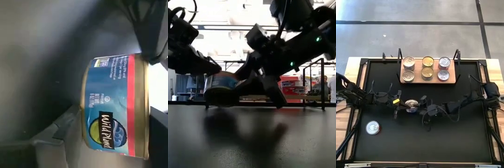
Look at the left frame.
approx. length of the tin located at 116,105: 6 cm
width across the tin located at 116,105: 4 cm
viewer distance to the tin located at 116,105: 9 cm
